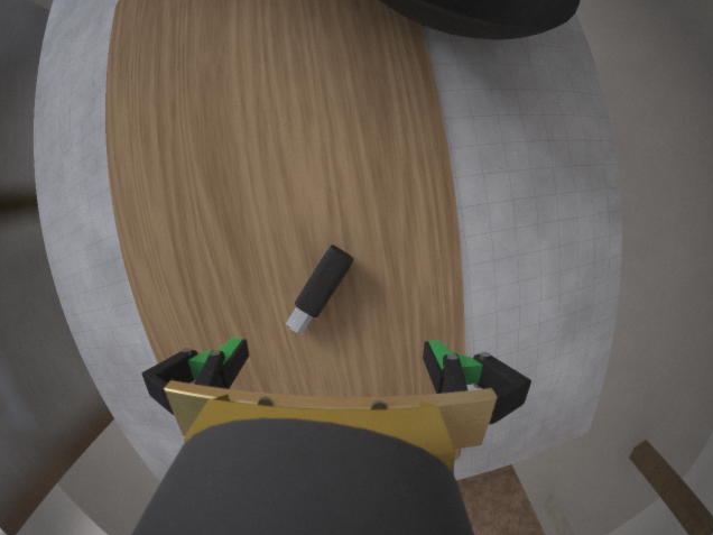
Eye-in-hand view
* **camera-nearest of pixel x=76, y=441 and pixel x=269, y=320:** pixel x=269, y=320
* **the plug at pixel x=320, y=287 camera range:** 0.16 m
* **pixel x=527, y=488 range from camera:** 1.19 m
